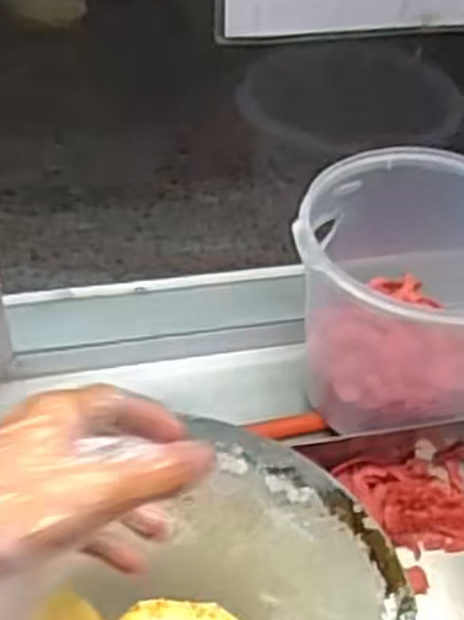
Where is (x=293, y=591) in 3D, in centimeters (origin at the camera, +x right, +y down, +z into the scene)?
(3.7, 17.3, 55.9)

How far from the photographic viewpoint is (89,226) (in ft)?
8.970

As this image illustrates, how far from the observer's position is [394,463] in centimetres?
76.3

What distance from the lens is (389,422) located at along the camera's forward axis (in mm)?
801

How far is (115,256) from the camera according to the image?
8.767ft

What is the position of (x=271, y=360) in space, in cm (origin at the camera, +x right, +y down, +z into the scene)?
(3.6, 4.7, 86.3)

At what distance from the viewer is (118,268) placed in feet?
8.717

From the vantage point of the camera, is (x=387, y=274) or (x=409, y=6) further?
(x=387, y=274)

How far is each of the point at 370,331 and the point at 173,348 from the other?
18.9 centimetres

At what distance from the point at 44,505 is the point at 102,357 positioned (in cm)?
53.8

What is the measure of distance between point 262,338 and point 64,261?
6.176 ft

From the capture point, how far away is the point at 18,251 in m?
2.705

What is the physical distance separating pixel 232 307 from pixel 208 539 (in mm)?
353

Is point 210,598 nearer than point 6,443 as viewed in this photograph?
No

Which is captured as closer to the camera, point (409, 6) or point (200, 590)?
point (200, 590)

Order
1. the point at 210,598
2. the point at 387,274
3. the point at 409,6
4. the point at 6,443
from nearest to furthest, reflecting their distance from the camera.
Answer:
the point at 6,443 < the point at 210,598 < the point at 409,6 < the point at 387,274

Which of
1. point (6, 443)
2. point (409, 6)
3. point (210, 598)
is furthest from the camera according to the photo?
point (409, 6)

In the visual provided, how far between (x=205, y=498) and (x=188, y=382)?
0.265 metres

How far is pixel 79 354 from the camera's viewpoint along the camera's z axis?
0.876 meters

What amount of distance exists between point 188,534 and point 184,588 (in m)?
0.037

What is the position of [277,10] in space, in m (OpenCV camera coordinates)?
(0.034, -0.211, 0.702)

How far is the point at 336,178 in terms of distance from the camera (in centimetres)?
79.3

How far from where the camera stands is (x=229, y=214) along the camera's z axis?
2.648m
